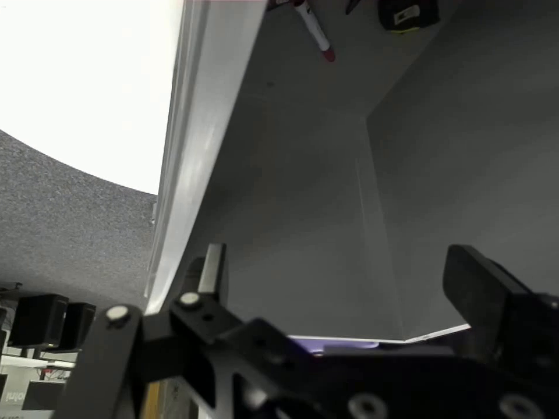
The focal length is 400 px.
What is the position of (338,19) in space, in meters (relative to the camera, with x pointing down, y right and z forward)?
(-0.281, 0.086, 0.595)

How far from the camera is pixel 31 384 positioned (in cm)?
478.7

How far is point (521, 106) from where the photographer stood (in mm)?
467

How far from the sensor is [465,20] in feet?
1.852

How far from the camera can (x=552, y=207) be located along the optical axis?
1.372 ft

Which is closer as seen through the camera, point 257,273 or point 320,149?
point 257,273

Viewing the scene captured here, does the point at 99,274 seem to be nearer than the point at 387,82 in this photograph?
No

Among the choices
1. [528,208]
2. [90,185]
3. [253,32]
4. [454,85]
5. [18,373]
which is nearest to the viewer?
[253,32]

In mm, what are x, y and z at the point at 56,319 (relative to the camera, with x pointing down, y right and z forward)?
(1264, -2569, 4445)

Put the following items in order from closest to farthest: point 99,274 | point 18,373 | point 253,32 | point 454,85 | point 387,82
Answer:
point 253,32
point 454,85
point 387,82
point 99,274
point 18,373

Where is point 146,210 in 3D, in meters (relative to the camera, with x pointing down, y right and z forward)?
(0.010, -0.930, 2.734)

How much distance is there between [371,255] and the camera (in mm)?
657

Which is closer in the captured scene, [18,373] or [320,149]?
[320,149]

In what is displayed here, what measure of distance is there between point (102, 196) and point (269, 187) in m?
2.196

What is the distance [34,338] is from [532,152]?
16.886 ft

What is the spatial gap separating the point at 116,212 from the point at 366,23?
250.1cm

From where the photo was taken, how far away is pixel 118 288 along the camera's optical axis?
14.347ft

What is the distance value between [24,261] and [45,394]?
8.105 feet

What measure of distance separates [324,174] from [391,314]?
253mm

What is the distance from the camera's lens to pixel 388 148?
0.708 meters

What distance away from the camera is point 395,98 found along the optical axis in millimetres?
704

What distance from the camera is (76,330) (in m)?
4.731

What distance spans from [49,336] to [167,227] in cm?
503.5
